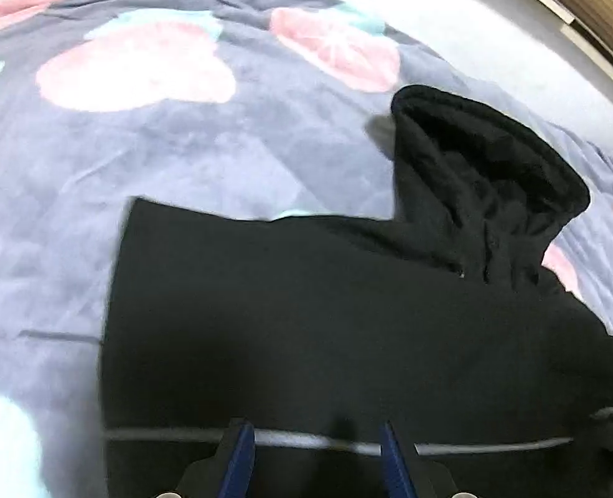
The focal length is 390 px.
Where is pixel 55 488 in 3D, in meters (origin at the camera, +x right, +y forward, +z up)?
(-0.139, 0.144, -0.119)

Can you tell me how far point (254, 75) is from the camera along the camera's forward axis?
0.409m

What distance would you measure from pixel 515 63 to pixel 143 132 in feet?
2.338

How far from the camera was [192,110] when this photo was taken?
340 mm

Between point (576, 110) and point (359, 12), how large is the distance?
524 millimetres

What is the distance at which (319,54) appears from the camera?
50.0cm

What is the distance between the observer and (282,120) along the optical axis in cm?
37.7

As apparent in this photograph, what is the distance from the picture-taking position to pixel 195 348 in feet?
0.502

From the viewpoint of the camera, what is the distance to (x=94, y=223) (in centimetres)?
24.1

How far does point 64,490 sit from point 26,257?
0.489ft

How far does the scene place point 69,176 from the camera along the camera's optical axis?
253 mm

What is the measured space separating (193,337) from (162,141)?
21.1 centimetres

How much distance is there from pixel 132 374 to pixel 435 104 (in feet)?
1.239

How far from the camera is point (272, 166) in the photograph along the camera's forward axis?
0.333 m

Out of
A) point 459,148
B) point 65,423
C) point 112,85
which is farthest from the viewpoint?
point 459,148

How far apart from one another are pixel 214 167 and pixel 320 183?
9.4 cm

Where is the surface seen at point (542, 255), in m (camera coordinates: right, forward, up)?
(0.259, 0.371, 0.004)

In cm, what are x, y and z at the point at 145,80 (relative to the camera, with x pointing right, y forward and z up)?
(-16.1, 34.4, 17.8)

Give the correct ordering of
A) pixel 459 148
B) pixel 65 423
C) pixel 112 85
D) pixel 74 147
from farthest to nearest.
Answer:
pixel 459 148 > pixel 112 85 > pixel 74 147 > pixel 65 423

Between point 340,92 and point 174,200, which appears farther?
point 340,92

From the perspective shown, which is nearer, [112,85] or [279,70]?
[112,85]

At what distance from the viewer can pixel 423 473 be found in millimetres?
78

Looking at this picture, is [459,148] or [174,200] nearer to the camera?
[174,200]
